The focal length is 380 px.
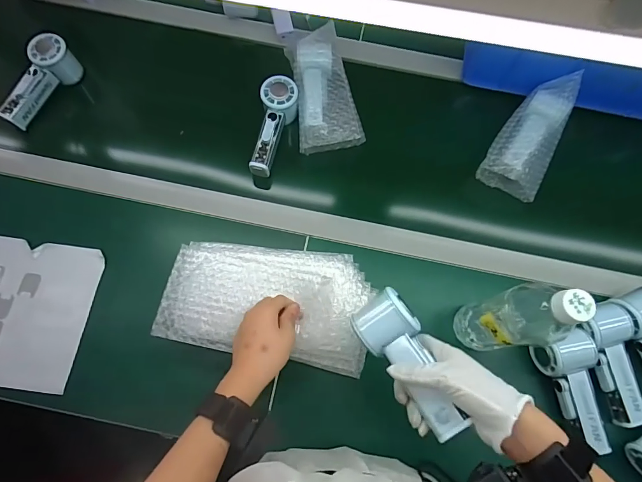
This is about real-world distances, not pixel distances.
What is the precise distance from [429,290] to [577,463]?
312 mm

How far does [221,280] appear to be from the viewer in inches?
19.44

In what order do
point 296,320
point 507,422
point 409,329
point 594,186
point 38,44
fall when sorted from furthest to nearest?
point 594,186 → point 38,44 → point 296,320 → point 409,329 → point 507,422

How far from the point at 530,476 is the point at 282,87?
561 millimetres

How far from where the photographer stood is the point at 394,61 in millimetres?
689

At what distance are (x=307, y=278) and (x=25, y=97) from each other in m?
0.53

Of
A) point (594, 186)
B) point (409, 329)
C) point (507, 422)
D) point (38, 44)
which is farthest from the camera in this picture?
point (594, 186)

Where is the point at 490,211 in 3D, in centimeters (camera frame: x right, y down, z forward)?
(38.9, -6.8, 87.3)

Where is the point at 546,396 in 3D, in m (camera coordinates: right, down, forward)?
(0.304, 0.210, 0.513)

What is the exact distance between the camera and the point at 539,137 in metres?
0.59

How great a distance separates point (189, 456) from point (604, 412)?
0.53 metres

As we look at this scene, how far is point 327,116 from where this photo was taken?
0.60 meters

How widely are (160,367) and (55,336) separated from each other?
20.9cm

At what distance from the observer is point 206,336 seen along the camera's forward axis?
0.48m

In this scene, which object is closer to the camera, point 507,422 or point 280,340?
point 507,422

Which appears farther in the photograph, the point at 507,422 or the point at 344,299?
the point at 344,299

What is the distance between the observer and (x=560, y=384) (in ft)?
1.62

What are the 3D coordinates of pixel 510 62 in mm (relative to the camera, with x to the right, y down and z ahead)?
(323, -304, 647)

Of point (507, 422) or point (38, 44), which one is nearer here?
point (507, 422)

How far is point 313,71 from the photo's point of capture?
0.61 meters

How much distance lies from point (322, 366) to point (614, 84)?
681mm

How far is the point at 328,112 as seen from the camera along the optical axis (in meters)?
0.60

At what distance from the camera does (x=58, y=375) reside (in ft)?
1.64
